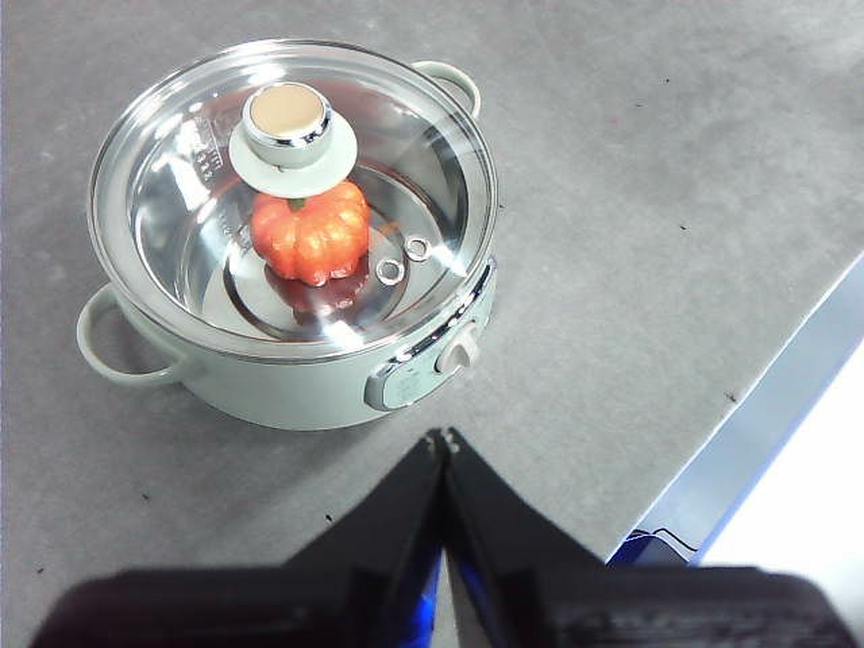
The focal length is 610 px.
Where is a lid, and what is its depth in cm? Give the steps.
Location: (292, 195)
Edges: (91, 201), (496, 201)
Size in pixels = 496 − 91 = 405 px
Real size ≈ 24.0 cm
Distance from the camera = focal length × real size / size in pixels = 610 × 24.0 / 405 = 36.1 cm
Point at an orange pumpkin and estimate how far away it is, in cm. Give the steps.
Location: (311, 239)
Edges: (253, 244), (367, 228)
Size in pixels = √((367 − 253)² + (244 − 228)²) = 115 px
Real size ≈ 7.7 cm
Distance from the camera = focal length × real size / size in pixels = 610 × 7.7 / 115 = 40.8 cm
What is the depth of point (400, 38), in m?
0.640
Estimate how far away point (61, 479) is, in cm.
41.9
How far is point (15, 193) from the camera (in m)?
0.519
